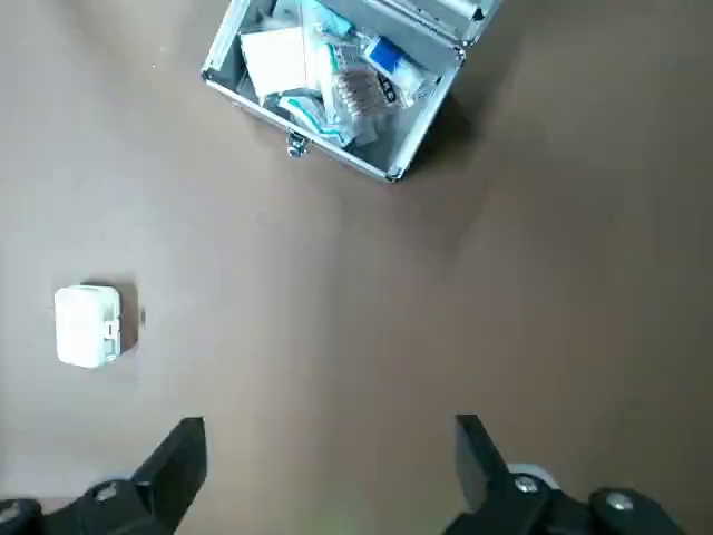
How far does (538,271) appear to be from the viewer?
0.61 m

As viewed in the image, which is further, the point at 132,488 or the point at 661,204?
the point at 661,204

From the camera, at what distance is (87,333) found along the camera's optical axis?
1.942 ft

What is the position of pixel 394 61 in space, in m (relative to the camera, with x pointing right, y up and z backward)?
(0.046, 0.260, -0.538)

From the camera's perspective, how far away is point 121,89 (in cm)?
58.5

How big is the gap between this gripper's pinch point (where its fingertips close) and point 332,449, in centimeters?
55.4

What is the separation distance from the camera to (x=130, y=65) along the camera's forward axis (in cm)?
57.9

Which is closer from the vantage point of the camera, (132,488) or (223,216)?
(132,488)

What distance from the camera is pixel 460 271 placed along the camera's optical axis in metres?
0.62

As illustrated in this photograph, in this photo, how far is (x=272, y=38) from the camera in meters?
0.50

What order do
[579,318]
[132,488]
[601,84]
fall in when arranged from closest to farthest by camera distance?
[132,488]
[601,84]
[579,318]

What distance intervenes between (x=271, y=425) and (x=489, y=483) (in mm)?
607

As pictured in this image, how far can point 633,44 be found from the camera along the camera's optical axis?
565 mm

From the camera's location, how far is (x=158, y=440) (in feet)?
2.18

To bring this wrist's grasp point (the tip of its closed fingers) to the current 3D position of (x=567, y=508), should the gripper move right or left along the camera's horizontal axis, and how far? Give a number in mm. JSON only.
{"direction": "right", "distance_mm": 55}

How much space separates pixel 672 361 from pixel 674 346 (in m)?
0.02

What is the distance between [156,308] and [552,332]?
58.1cm

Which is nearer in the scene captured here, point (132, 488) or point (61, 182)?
point (132, 488)

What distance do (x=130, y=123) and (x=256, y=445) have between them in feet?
1.65

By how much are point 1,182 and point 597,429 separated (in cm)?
94.3

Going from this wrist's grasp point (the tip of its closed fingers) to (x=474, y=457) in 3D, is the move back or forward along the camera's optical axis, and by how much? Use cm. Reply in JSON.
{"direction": "back", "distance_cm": 4.2}

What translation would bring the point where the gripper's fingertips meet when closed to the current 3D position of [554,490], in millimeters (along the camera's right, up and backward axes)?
(52, 5, 60)

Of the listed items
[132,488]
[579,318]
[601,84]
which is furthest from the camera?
[579,318]

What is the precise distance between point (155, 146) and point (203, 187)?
0.09 m

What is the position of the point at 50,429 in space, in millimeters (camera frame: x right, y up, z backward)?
(-477, -249, -664)

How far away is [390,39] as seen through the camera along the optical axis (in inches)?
20.80

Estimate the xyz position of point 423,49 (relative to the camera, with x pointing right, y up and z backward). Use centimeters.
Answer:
(7.8, 25.9, -50.5)
